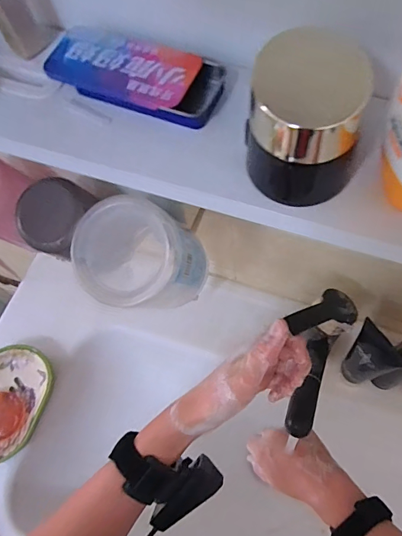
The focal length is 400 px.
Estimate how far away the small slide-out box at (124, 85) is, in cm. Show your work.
Opposite edges: (52, 49), (220, 100)
Real span ≈ 10.8 cm
Apparent span = √((220 - 52)² + (100 - 49)²) = 176 px
Distance = focal length · real span / apparent span = 400 · 10.8 / 176 = 24.5 cm
